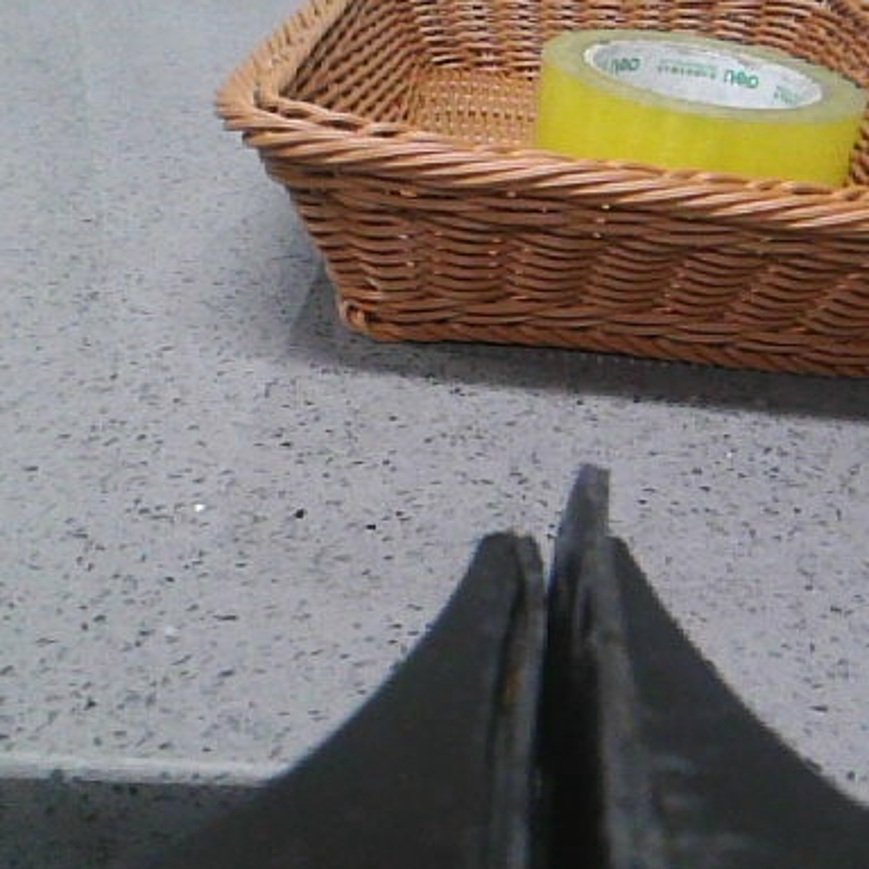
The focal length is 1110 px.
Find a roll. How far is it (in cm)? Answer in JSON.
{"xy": [790, 116], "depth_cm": 34.2}
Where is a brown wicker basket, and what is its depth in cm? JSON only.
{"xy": [458, 241], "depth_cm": 28.1}
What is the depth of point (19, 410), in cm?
26.3
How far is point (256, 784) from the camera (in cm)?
18.9
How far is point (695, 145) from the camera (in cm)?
33.2
